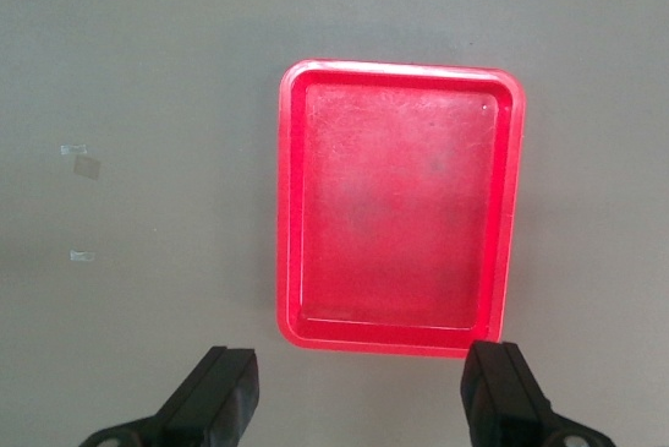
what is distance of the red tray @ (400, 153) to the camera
Approximately 21.5 inches.
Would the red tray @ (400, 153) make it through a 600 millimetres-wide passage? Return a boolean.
True
